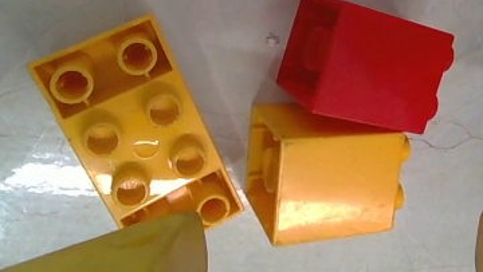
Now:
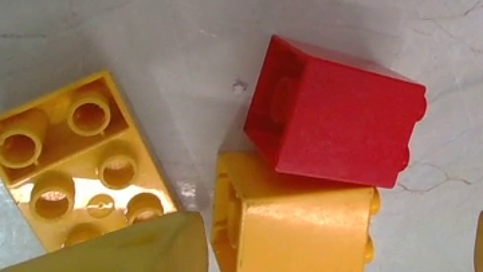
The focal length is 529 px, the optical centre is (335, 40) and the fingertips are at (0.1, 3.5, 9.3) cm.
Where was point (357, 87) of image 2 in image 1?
[388, 34]
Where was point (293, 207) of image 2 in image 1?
[328, 150]
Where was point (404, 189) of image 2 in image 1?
[429, 146]
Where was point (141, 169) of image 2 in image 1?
[185, 111]
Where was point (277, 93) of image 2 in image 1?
[310, 42]
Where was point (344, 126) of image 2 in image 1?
[376, 72]
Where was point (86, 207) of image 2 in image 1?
[133, 145]
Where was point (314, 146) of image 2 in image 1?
[348, 91]
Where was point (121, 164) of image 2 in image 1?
[166, 104]
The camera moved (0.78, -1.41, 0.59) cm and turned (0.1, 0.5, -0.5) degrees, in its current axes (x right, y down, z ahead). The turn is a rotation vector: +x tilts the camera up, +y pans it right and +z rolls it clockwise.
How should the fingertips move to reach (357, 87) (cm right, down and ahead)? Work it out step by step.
Same point in image 1: (388, 34)
Lens distortion: small
Corrected for the turn = (388, 34) rotated by (-0.1, -0.5, 0.5) degrees = (383, 35)
Parallax in y = 35 - 87 = -52 px
Pixels from centre = 35 - 40 = -5 px
Depth = (focal length * move down - pixels from centre * move ahead) / parallax = (529 * (-1.41) - (-5) * 0.59) / (-52) = (-745.89 - (-2.95)) / (-52) = -742.94 / (-52) = 14.3 cm
Right of the camera = (x - centre x) * depth / focal length = (357 - 335) * 14.3 / 529 = 0.6 cm
Down from the camera = (y - centre y) * depth / focal length = (87 - 40) * 14.3 / 529 = 1.3 cm
From the fingertips = (right, down, depth) - fingertips = (0.6, 1.3, 14.3) - (0.1, 3.5, 9.3) = (0.5, -2.2, 5.0) cm
Between the fingers? no
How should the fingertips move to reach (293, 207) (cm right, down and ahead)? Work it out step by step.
Same point in image 1: (328, 150)
Lens distortion: small
Corrected for the turn = (328, 150) rotated by (-0.1, -0.5, 0.5) degrees = (322, 151)
Parallax in y = 151 - 207 = -56 px
Pixels from centre = 151 - 40 = 111 px
Depth = (focal length * move down - pixels from centre * move ahead) / parallax = (529 * (-1.41) - 111 * 0.59) / (-56) = (-745.89 - 65.49) / (-56) = -811.38 / (-56) = 14.5 cm
Right of the camera = (x - centre x) * depth / focal length = (293 - 335) * 14.5 / 529 = -1.2 cm
Down from the camera = (y - centre y) * depth / focal length = (207 - 40) * 14.5 / 529 = 4.6 cm
From the fingertips = (right, down, depth) - fingertips = (-1.2, 4.6, 14.5) - (0.1, 3.5, 9.3) = (-1.3, 1.1, 5.2) cm
Between the fingers? no
